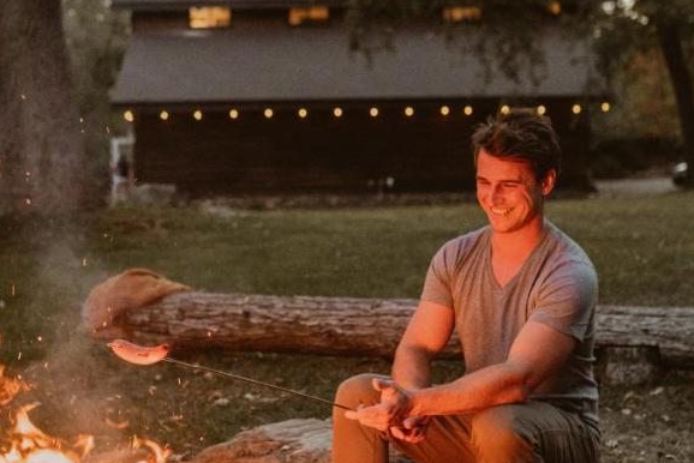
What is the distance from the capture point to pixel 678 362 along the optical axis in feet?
24.2

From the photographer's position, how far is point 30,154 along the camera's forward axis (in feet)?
48.9

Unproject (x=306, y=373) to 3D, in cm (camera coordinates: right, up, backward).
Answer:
(-30, -104, -805)

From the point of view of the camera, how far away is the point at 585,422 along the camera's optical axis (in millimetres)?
4136

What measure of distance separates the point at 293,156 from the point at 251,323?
20966 millimetres

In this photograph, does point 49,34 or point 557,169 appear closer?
point 557,169

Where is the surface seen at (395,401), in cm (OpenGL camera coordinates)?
(17, -59, -383)

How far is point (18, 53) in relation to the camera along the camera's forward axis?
14.9 metres

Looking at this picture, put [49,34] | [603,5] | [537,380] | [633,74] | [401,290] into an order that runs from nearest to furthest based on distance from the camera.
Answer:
1. [537,380]
2. [401,290]
3. [49,34]
4. [603,5]
5. [633,74]

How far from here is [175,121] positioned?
28.6 meters

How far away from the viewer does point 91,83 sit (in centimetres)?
4269

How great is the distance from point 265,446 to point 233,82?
2355 centimetres

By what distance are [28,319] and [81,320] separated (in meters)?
0.61

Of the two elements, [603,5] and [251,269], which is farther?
[603,5]

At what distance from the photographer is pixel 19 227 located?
14289 mm

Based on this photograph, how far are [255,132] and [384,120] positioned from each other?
341 cm

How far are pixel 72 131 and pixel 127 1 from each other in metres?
14.7

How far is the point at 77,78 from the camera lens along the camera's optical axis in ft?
139

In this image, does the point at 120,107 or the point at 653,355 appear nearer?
the point at 653,355

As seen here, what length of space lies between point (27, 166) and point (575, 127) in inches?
698

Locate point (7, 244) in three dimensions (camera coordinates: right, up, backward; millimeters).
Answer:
(-4246, -156, -13623)

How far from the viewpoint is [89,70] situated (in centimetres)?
4285

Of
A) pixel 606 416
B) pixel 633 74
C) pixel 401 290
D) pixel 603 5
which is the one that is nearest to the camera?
pixel 606 416
